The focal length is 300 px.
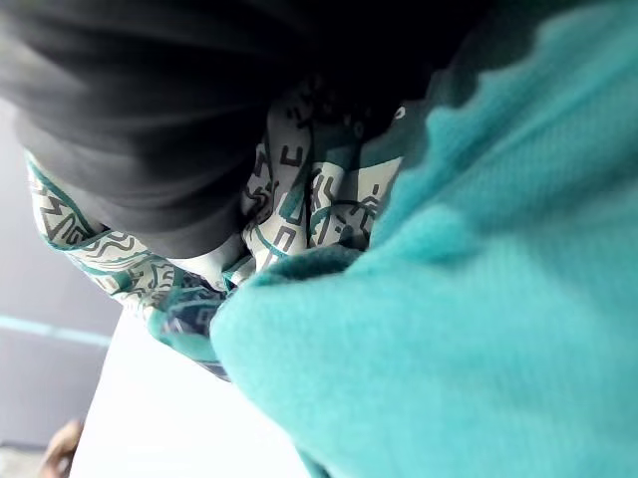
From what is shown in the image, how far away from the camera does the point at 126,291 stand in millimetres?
121

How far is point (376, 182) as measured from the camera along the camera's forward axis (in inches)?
3.04

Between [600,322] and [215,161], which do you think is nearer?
[600,322]

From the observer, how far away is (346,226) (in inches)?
3.17

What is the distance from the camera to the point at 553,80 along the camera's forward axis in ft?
0.155

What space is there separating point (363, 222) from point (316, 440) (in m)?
0.050

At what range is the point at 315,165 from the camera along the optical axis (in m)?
0.079

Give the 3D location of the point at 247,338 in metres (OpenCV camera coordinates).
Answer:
(-0.012, 0.016, 0.056)

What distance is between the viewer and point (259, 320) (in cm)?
5.5

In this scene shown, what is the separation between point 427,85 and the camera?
7.0 cm

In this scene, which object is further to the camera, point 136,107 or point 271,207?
point 271,207

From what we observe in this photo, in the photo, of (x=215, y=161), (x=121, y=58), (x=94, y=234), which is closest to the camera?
(x=121, y=58)

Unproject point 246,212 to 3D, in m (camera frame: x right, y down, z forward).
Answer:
(-0.018, -0.011, 0.084)

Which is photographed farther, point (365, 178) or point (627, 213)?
point (365, 178)

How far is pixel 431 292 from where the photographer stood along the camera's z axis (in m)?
0.047

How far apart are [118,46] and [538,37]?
62 mm

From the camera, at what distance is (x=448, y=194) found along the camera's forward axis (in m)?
0.050

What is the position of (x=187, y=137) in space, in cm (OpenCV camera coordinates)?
(-2.3, -2.1, 5.6)

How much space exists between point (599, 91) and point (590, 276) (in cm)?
2.8

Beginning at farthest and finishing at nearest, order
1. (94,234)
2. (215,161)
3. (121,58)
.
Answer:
(94,234)
(215,161)
(121,58)

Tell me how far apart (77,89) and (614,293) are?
77 mm

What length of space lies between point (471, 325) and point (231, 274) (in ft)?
0.251
